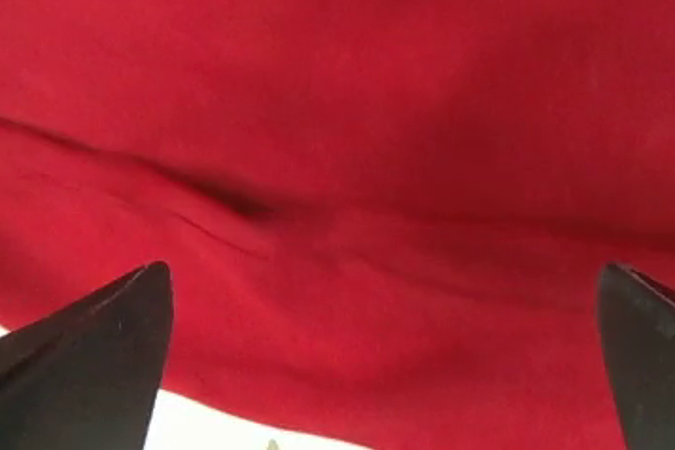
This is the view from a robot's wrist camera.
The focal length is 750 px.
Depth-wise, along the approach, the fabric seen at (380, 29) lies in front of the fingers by 0.057 m.
